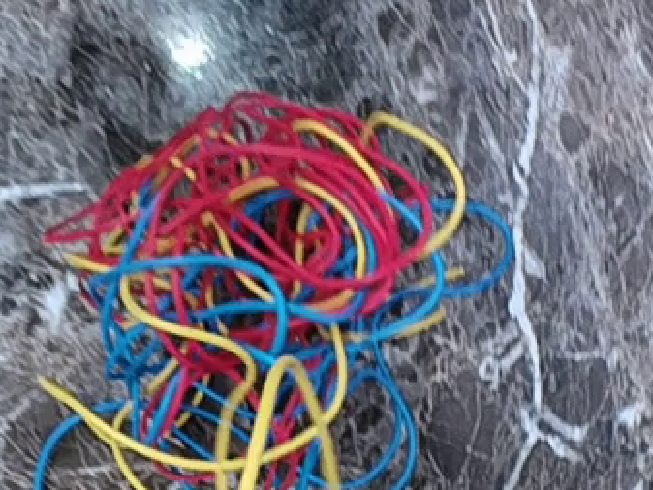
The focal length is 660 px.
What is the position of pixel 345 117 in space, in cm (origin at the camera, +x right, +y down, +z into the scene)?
(0.7, -4.4, 22.8)

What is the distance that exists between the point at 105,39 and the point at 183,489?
5.96 inches

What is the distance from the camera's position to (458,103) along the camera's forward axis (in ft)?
0.800

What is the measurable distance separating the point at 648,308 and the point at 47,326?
227 millimetres

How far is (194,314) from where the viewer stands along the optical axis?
170 millimetres

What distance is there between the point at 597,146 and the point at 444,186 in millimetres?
77

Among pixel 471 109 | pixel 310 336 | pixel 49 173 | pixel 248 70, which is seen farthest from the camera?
pixel 471 109

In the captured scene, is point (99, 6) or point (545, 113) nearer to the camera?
point (99, 6)

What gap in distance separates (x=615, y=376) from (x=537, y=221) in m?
0.069

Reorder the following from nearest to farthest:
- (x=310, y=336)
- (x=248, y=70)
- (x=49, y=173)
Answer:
(x=310, y=336) → (x=49, y=173) → (x=248, y=70)

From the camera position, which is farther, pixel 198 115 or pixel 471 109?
pixel 471 109

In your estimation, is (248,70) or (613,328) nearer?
(248,70)

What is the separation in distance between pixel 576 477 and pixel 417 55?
0.169 meters

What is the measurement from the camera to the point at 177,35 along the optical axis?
21.9cm

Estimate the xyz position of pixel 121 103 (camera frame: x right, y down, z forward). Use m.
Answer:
(-0.067, -0.047, 0.209)

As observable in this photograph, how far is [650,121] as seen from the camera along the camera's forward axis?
27.1 cm

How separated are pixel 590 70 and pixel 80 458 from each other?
0.248 m

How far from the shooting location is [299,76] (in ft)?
0.749

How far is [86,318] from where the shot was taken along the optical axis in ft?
0.638

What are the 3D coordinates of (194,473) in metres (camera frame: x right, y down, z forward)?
(-0.039, 0.071, 0.193)

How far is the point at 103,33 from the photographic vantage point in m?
0.212

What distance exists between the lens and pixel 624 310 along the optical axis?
249 mm

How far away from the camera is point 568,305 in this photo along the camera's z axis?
242mm
